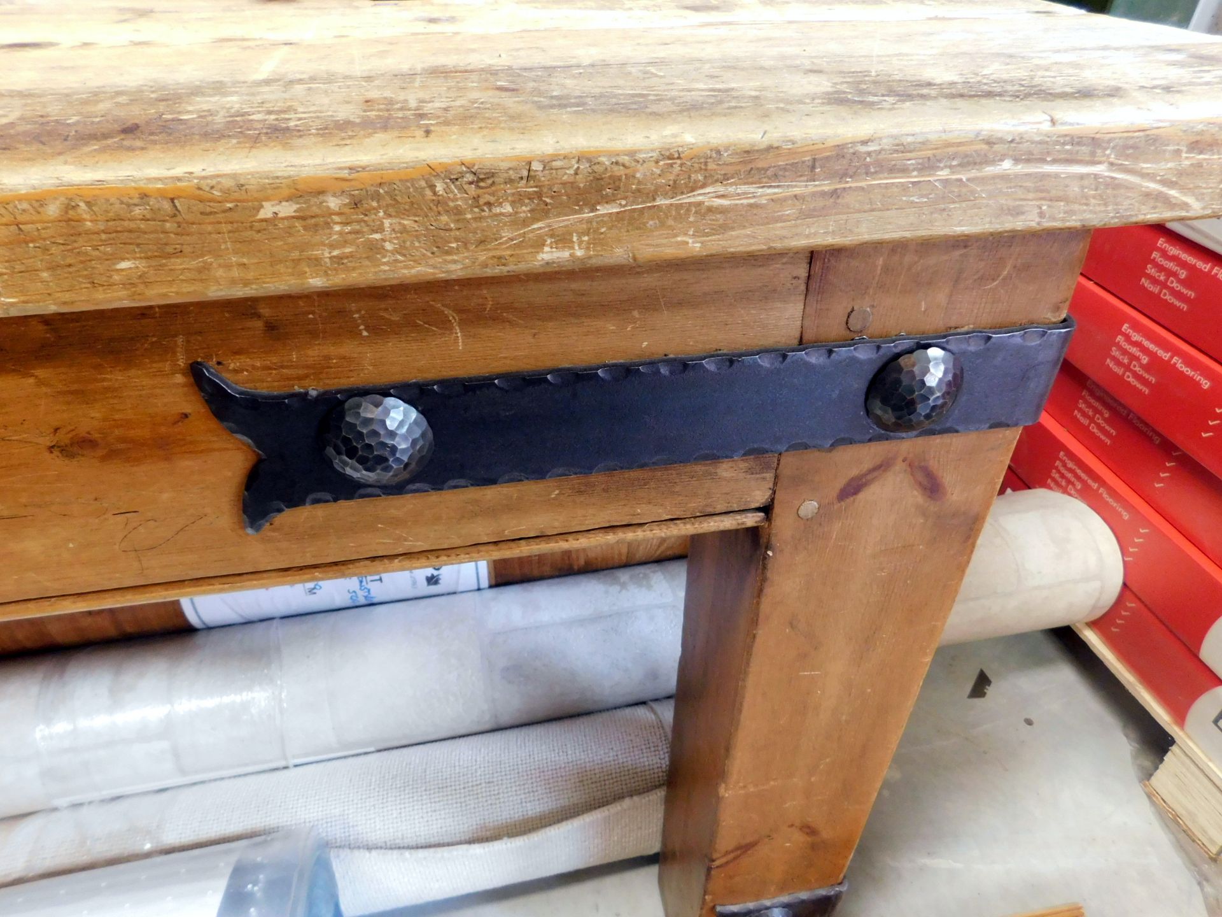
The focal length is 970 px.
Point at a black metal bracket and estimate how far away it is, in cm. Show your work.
Pixel: (637, 412)
Edges: (245, 443), (1058, 363)
Span in pixels = √((1058 - 245)² + (443 - 363)²) = 817 px
Actual span ≈ 29.1 cm
Depth = focal length · actual span / span in pixels = 970 · 29.1 / 817 = 34.5 cm
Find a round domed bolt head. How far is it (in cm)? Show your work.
Pixel: (378, 439)
Edges: (323, 433), (431, 445)
Span in pixels = √((431 - 323)² + (445 - 433)²) = 109 px
Actual span ≈ 3.7 cm
Depth = focal length · actual span / span in pixels = 970 · 3.7 / 109 = 32.9 cm
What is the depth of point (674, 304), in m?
0.331
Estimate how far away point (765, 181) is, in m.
0.291
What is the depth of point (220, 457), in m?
0.334
